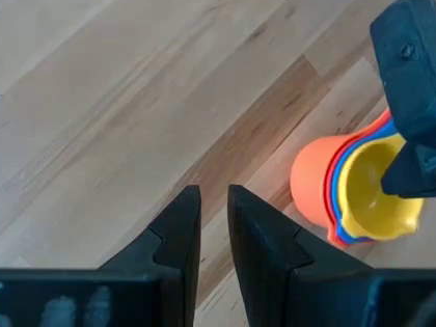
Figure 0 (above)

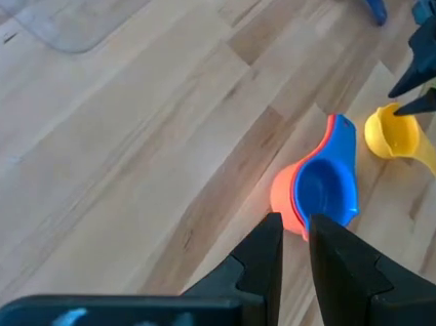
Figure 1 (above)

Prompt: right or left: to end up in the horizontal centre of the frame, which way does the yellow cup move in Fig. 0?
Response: left

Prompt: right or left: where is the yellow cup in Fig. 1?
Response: right

